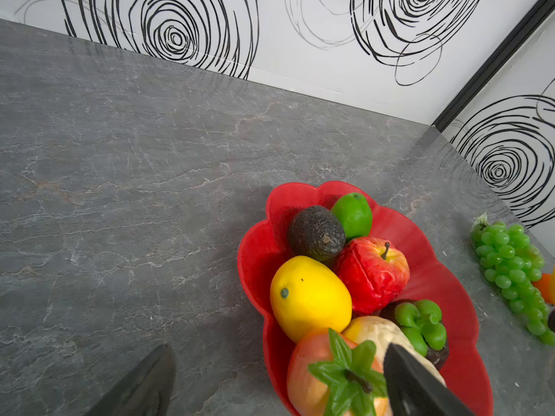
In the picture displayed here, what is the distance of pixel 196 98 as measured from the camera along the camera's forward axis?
0.417m

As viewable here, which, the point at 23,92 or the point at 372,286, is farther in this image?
the point at 23,92

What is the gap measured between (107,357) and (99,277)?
6.0 centimetres

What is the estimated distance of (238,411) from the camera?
0.628ft

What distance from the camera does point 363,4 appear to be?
51.5cm

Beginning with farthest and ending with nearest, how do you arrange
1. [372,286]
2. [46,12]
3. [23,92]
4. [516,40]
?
[516,40] > [46,12] > [23,92] > [372,286]

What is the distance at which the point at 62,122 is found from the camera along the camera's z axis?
11.64 inches

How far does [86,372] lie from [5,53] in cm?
38.7

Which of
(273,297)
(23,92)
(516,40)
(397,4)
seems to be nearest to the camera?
(273,297)

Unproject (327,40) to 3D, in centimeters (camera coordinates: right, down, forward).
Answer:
(10.6, -33.3, 54.5)

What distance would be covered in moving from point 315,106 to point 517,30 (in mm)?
552

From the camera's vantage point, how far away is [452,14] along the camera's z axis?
570mm

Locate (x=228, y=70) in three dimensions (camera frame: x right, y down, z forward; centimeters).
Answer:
(-10.2, -26.9, 53.9)

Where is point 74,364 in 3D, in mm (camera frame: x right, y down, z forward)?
(-138, 100, 176)

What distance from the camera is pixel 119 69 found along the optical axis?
1.283ft

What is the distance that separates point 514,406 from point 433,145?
545 mm

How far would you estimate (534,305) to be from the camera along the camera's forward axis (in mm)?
358

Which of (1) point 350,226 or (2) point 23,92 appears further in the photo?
(2) point 23,92

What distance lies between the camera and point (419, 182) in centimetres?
51.6

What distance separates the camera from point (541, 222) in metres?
0.591

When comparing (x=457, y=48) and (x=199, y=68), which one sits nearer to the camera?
(x=199, y=68)

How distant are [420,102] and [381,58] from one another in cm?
21.1

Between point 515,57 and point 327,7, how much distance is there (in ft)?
1.738
